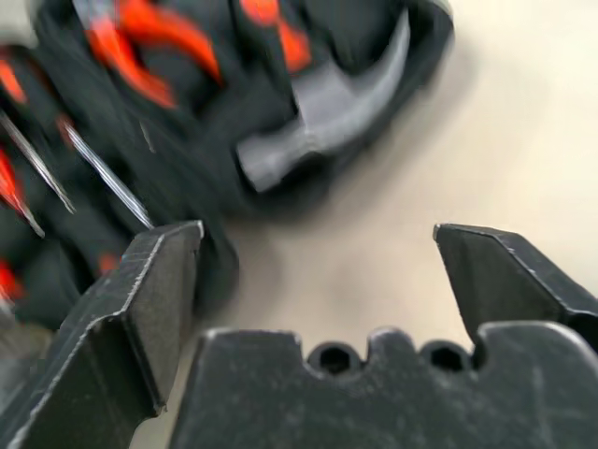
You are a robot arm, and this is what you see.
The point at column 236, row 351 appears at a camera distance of 2 inches.
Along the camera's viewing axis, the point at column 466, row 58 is 8 inches out.
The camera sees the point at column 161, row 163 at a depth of 7 inches.
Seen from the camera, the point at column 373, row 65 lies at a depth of 8 inches.
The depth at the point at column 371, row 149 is 8 inches.
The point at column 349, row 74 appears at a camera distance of 7 inches.
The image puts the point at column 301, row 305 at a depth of 7 inches.
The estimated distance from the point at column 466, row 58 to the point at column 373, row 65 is 2 inches.
